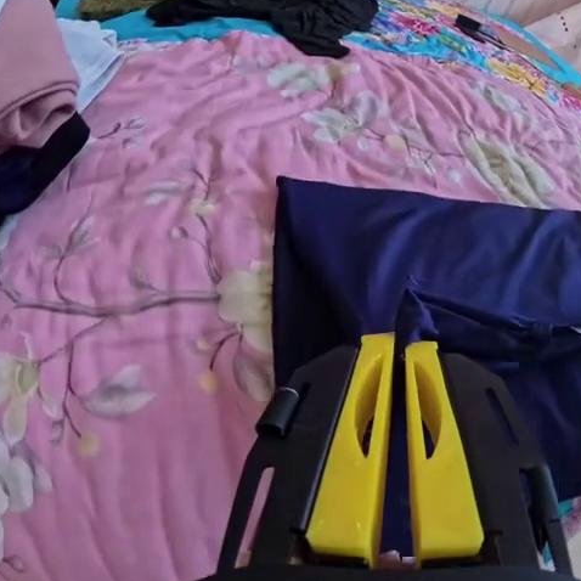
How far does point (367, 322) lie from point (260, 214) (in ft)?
0.497

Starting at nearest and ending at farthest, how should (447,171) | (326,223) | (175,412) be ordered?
(175,412)
(326,223)
(447,171)

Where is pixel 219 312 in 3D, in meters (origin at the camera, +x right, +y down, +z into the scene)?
(-0.058, 0.017, 0.280)

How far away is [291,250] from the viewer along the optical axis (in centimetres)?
30.3

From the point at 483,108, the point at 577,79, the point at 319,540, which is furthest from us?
the point at 577,79

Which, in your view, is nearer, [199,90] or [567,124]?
[199,90]

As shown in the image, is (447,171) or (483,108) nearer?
(447,171)

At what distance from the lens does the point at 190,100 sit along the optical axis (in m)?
0.453

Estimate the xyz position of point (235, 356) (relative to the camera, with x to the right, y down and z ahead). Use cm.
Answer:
(-4.3, 4.9, 26.3)

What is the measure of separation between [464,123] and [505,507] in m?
0.613

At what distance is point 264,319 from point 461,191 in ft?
1.042

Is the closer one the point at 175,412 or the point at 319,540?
the point at 319,540

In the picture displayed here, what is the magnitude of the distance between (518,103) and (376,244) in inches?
24.00

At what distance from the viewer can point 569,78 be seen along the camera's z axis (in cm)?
92.3

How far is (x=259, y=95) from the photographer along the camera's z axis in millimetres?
474

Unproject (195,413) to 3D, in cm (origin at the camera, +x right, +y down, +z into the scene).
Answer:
(-7.3, 8.5, 24.1)

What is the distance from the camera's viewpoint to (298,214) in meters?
0.324

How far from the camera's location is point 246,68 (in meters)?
0.514

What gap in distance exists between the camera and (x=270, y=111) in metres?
0.454

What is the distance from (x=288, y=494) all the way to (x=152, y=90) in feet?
1.853

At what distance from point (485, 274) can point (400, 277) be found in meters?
0.103

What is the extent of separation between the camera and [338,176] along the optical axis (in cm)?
39.3

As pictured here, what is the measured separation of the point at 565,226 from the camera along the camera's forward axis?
0.376 metres
